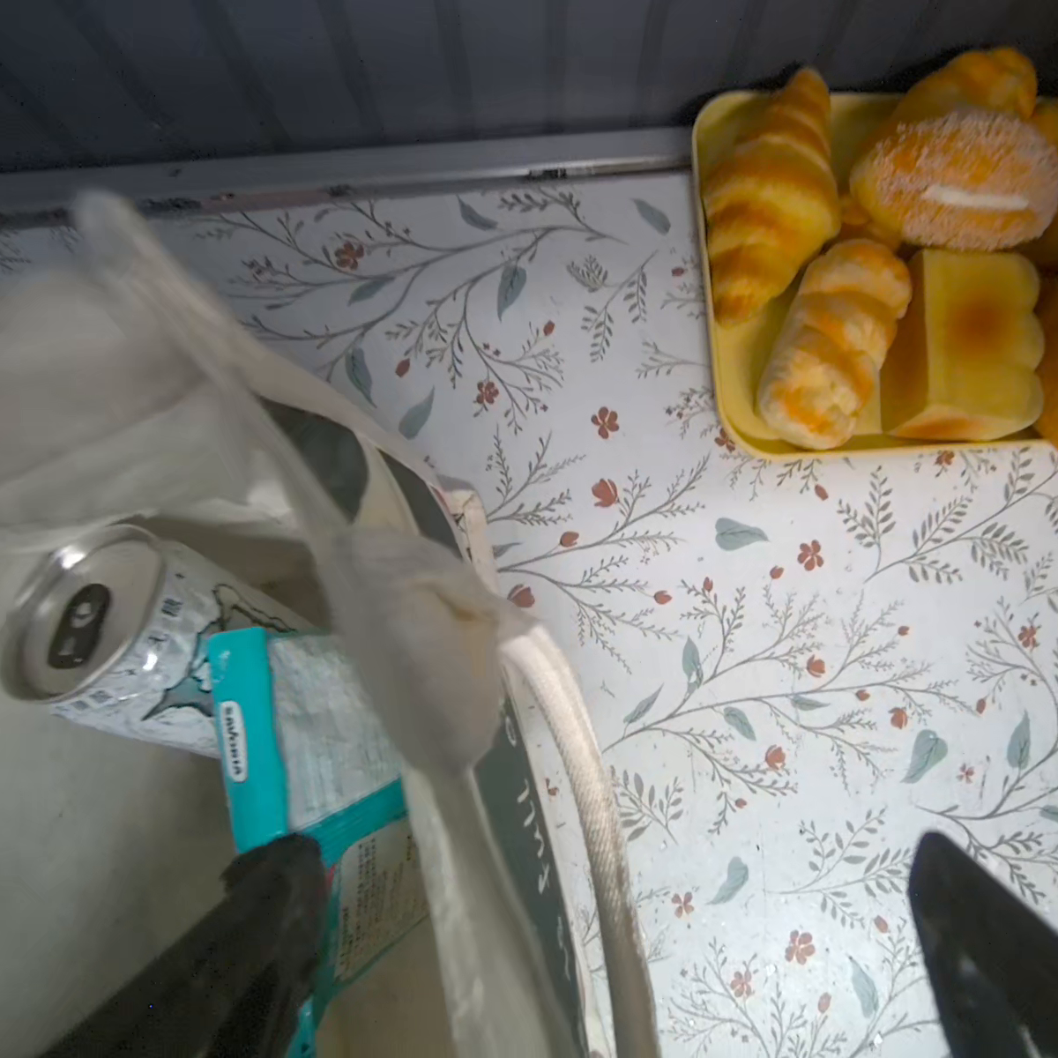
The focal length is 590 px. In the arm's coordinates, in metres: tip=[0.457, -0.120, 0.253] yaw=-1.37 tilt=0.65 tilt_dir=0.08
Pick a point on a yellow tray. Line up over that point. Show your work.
Yellow tray: pixel (739, 343)
Spot straight below the gripper: (566, 712)
Gap right in the image ≈ 0.101 m
Gap up in the image ≈ 0.200 m
Image right, in the arm's axes = (cos(yaw), sin(yaw)) = (cos(-1.37), sin(-1.37)) = (0.199, -0.980)
Image up, in the arm's axes = (-sin(yaw), cos(yaw)) = (0.980, 0.199)
Move = gap right · image right + gap up · image up = 0.101 · (0.199, -0.980) + 0.200 · (0.980, 0.199) = (0.216, -0.059) m
New position = tip + move = (0.457, -0.120) + (0.216, -0.059) = (0.673, -0.179) m
Distance to move = √(0.216² + (-0.059)²) = 0.224 m
Lined up already (within 0.02 m)? 0.224 ≥ 0.02, so no
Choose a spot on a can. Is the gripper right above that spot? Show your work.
Can: pixel (122, 604)
Spot straight below the gripper: (566, 712)
Gap right in the image ≈ -0.141 m
Gap up in the image ≈ 0.045 m
Image right, in the arm's axes = (cos(yaw), sin(yaw)) = (cos(-1.37), sin(-1.37)) = (0.199, -0.980)
Image up, in the arm's axes = (-sin(yaw), cos(yaw)) = (0.980, 0.199)
Move = gap right · image right + gap up · image up = -0.141 · (0.199, -0.980) + 0.045 · (0.980, 0.199) = (0.016, 0.147) m
New position = tip + move = (0.457, -0.120) + (0.016, 0.147) = (0.473, 0.027) m
Distance to move = √(0.016² + 0.147²) = 0.148 m
Lined up (within 0.02 m)? 0.148 ≥ 0.02, so no
